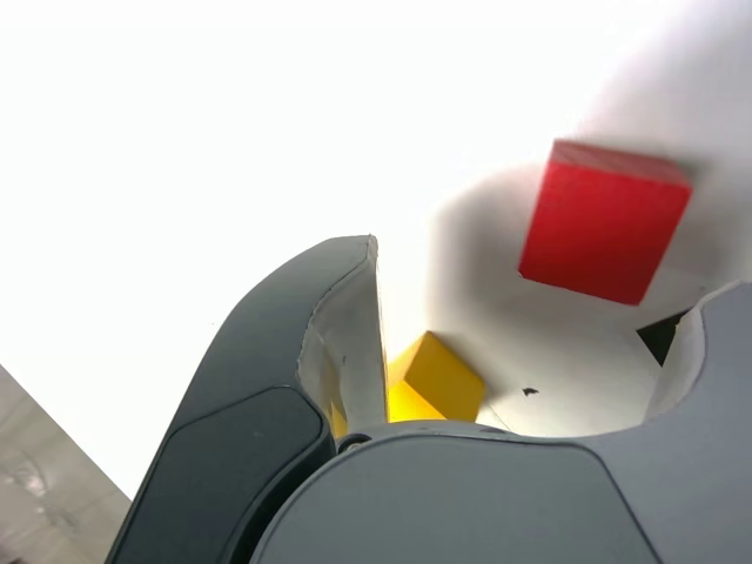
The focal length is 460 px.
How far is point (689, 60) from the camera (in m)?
0.146
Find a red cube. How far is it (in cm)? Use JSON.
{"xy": [609, 208], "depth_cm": 13.8}
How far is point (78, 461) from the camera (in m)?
1.557
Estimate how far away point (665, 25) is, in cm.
14.4
